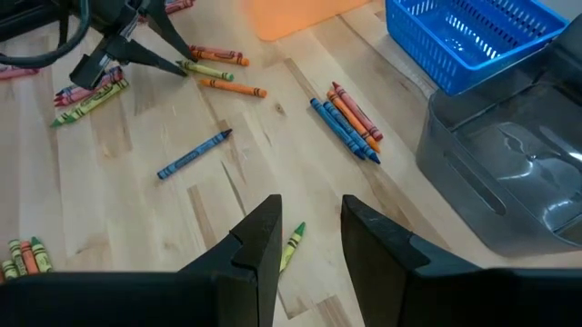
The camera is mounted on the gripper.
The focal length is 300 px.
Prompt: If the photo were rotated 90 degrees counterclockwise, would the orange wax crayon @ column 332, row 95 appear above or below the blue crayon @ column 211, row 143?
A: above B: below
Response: A: above

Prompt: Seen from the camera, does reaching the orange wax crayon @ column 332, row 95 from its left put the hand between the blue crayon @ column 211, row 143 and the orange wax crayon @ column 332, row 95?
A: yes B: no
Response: A: yes

